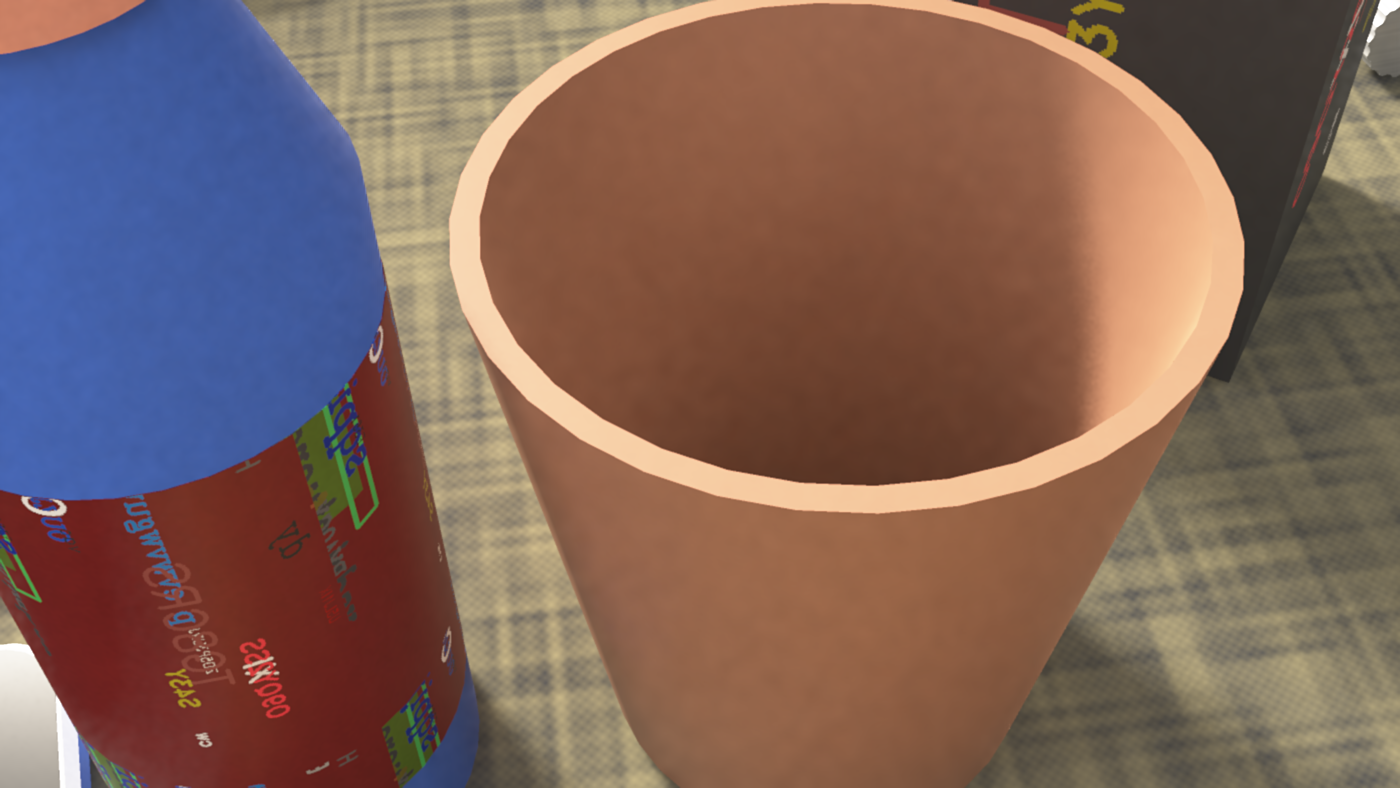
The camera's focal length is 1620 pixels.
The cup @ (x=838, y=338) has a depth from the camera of 0.219 m.
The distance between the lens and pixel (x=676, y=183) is 0.199 m.
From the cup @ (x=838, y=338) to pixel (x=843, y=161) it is 0.027 m.
